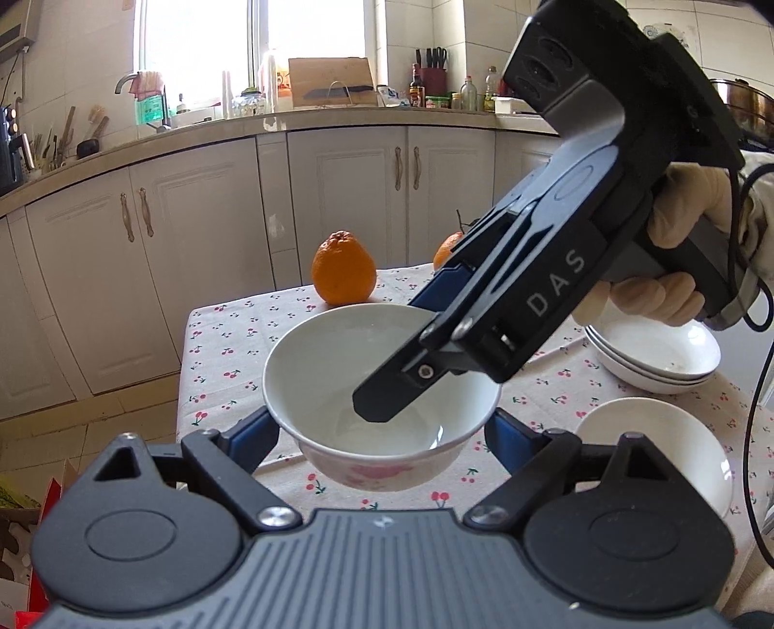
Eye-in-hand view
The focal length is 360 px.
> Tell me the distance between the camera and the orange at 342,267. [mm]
430
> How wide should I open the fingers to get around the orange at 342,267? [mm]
89
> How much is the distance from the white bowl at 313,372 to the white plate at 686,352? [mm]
435
